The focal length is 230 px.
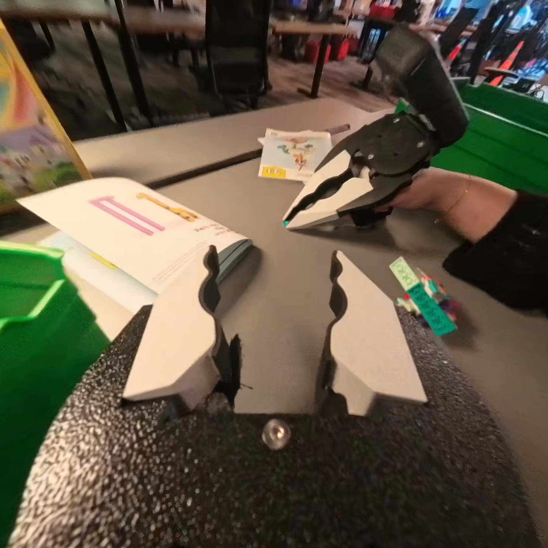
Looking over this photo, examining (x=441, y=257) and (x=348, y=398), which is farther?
(x=441, y=257)

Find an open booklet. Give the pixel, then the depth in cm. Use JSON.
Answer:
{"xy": [124, 225], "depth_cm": 22.6}

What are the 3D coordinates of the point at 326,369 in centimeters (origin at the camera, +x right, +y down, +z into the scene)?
(1.7, 3.1, 7.5)

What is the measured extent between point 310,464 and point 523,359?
0.27m

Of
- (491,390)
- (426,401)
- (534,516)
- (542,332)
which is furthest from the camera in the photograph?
(542,332)

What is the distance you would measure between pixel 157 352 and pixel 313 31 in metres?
3.33

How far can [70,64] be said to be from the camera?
287.3cm

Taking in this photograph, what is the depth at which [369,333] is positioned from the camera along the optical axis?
0.08 meters

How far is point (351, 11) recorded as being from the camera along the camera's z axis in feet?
13.71

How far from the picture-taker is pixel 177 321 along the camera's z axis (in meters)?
0.08

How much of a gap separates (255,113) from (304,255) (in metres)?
0.43

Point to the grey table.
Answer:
(281, 207)

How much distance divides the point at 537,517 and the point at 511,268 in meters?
0.20

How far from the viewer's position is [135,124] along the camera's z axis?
2036 millimetres

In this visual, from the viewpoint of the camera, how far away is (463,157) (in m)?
0.37

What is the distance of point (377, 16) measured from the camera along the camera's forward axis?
3.22 metres

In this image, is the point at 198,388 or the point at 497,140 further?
the point at 497,140

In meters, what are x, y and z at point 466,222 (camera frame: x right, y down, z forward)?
(0.219, -0.059, 0.261)

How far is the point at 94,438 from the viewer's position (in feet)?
0.17
